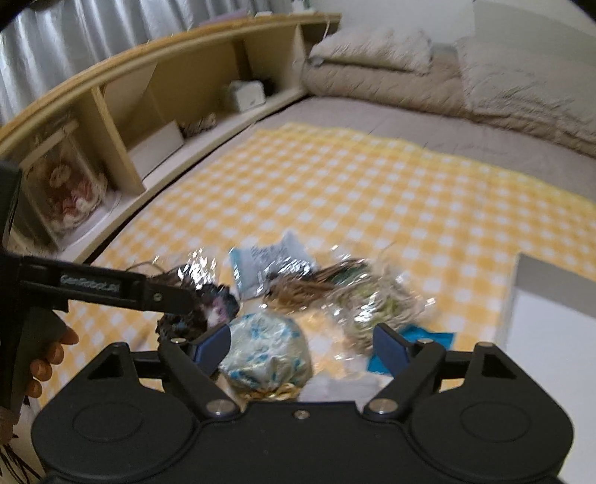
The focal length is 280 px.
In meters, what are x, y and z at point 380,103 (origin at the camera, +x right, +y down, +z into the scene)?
(0.225, -0.454, 0.696)

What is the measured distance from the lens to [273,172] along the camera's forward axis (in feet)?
1.591

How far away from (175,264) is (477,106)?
77.5 cm

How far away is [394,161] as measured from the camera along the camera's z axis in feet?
1.531

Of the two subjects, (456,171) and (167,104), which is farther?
(167,104)

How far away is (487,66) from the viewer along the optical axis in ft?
1.680

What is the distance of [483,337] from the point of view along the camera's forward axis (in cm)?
22.2

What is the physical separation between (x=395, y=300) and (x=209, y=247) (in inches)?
9.87

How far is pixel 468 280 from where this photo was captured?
274mm

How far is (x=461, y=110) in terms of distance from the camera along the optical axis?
0.573 metres

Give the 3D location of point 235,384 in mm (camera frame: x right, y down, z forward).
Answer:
(-53, 99, 198)

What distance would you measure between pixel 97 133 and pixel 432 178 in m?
0.631

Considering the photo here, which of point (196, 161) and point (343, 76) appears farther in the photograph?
point (343, 76)

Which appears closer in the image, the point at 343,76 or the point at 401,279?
the point at 401,279

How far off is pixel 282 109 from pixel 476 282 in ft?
2.413

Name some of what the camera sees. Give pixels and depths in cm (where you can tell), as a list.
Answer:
- white box (551, 335)
- pale blue patterned pouch (266, 348): 20.4 cm

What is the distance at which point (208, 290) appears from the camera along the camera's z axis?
9.78 inches

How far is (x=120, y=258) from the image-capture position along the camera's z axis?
0.374 m
